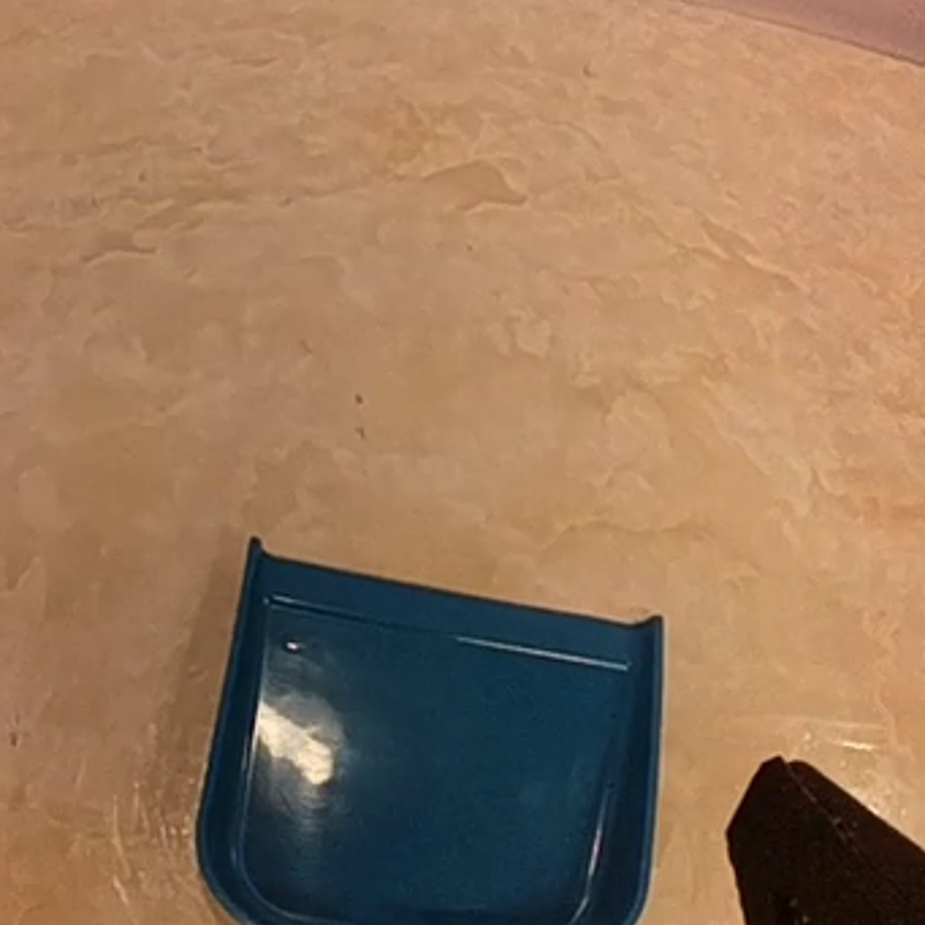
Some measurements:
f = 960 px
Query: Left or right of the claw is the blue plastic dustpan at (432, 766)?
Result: right
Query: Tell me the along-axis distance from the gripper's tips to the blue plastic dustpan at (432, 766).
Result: 110 millimetres forward.
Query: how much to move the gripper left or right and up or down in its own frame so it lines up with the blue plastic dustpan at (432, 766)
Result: 26 millimetres right, 120 millimetres down.
